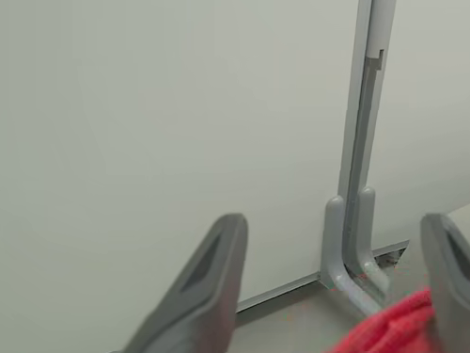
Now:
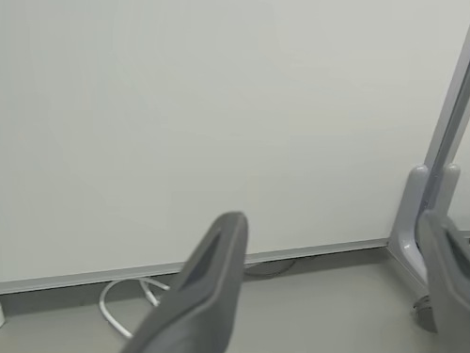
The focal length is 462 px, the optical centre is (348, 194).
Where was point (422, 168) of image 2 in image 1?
[337, 199]
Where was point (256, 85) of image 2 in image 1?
[143, 160]
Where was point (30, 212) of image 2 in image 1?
out of view
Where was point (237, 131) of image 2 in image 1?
[133, 210]
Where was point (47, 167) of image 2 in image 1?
out of view
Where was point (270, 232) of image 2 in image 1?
hidden
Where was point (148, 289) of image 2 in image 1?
out of view
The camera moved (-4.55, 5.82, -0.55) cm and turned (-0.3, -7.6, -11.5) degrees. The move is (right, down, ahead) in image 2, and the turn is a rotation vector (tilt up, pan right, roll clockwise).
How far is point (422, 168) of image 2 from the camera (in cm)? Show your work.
In image 1: (337, 199)
Lens distortion: small
Corrected for the turn = (337, 199) rotated by (0.3, 7.6, 11.5) degrees = (398, 200)
Parallax in y = 200 − 168 = 32 px
Pixels from centre = 200 − 194 = 6 px
Depth = (focal length × move down − pixels from centre × move ahead) / parallax = (462 × 5.82 − 6 × (-0.55)) / 32 = (2688.84 − (-3.3)) / 32 = 2692.14 / 32 = 84.1 cm
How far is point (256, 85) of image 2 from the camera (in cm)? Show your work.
In image 1: (143, 160)
Lens distortion: small
Corrected for the turn = (143, 160) rotated by (0.3, 7.6, 11.5) degrees = (223, 127)
Parallax in y = 127 − 85 = 42 px
Pixels from centre = 127 − 194 = -67 px
Depth = (focal length × move down − pixels from centre × move ahead) / parallax = (462 × 5.82 − (-67) × (-0.55)) / 42 = (2688.84 − 36.85) / 42 = 2651.99 / 42 = 63.1 cm
